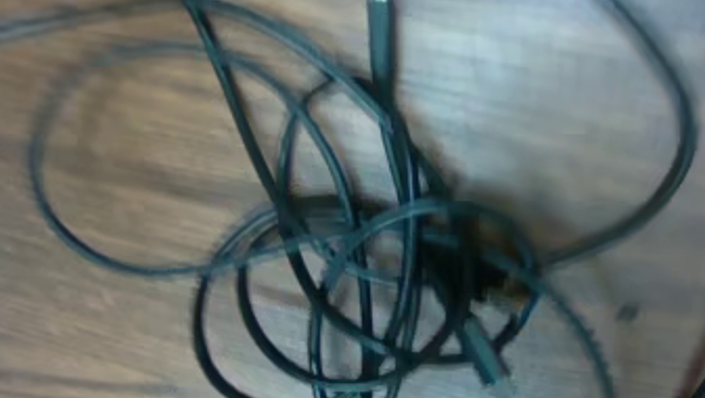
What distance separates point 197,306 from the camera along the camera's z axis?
0.273 m

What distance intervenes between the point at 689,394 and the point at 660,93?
10.3cm

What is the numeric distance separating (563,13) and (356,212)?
0.096m

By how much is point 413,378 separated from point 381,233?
0.057 metres

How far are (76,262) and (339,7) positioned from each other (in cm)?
15.3

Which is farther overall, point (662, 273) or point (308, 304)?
point (308, 304)

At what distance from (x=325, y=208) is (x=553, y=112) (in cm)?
8.7

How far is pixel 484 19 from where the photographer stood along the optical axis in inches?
9.04

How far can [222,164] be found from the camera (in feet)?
0.856

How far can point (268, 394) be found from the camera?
0.271 m

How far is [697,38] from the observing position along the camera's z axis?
0.214m

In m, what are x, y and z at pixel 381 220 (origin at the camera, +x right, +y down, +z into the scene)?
(0.010, 0.008, 0.236)

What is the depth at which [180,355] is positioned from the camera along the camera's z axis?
279 mm

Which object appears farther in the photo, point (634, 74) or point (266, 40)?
point (266, 40)

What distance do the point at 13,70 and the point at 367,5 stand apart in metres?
0.151

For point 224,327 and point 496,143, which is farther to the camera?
point 224,327

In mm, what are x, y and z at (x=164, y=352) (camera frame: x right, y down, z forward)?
(-79, 65, 281)

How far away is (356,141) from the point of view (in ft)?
0.808

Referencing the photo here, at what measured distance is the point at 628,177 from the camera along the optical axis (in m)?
0.225

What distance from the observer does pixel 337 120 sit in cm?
24.7

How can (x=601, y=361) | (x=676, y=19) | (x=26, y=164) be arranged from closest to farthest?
(x=676, y=19)
(x=601, y=361)
(x=26, y=164)

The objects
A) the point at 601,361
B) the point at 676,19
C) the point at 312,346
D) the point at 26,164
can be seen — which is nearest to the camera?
the point at 676,19

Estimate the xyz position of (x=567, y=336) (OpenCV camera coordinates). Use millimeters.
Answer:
(76, 48, 237)
